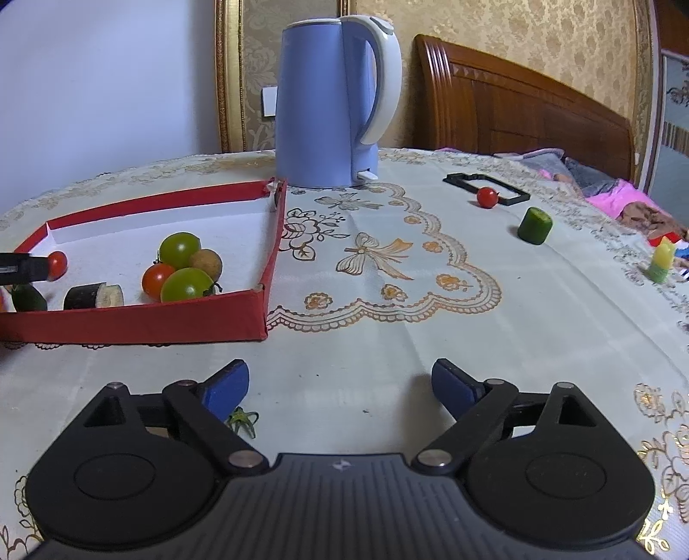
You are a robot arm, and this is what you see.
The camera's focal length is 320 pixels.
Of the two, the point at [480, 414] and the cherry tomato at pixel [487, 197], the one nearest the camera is the point at [480, 414].
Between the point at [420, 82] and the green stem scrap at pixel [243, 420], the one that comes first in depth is the green stem scrap at pixel [243, 420].
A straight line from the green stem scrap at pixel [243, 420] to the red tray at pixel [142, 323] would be 8.2 centimeters long.
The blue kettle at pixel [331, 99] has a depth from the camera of 34.4 centimeters.
